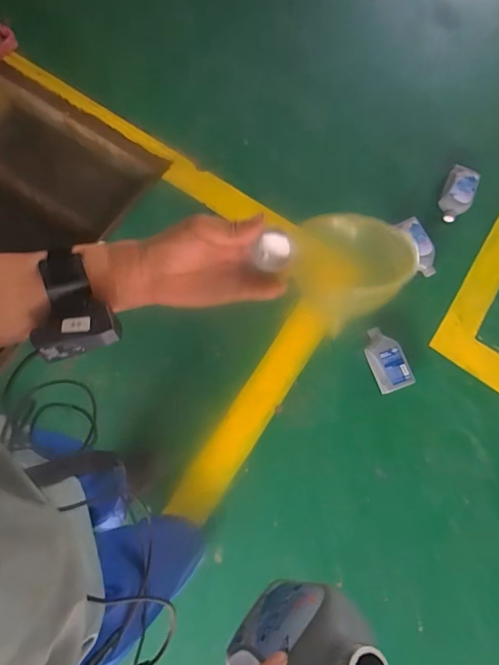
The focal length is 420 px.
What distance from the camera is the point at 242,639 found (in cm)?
45.6

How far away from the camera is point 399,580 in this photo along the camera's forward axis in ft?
4.373

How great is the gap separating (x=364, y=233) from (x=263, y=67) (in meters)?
1.715

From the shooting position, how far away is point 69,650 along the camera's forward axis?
390 mm

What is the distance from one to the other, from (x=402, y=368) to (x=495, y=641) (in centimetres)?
84.0

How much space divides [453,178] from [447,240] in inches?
9.16

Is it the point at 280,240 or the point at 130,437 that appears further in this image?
the point at 130,437

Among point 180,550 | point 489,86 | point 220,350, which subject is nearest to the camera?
point 180,550

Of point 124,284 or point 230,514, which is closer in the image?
point 124,284

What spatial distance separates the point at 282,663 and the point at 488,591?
4.128ft

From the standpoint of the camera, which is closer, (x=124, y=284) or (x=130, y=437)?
(x=124, y=284)

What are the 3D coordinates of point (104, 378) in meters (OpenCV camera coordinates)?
(-0.480, 0.152, 1.385)

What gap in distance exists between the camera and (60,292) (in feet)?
1.198

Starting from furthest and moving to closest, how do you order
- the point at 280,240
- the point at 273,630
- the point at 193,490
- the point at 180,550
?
the point at 193,490
the point at 180,550
the point at 273,630
the point at 280,240

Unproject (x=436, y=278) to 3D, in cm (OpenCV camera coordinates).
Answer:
(66.7, -19.3, 149.6)

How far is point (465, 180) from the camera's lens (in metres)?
1.514

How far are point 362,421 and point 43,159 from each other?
5.805ft

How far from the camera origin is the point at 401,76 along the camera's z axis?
1.708 metres

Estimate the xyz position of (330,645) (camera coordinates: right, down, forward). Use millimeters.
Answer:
(67, 260, 348)

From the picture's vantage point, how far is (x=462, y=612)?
50.27 inches

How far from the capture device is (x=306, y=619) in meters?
0.390

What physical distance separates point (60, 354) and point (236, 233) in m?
0.184

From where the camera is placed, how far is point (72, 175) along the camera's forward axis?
1950mm
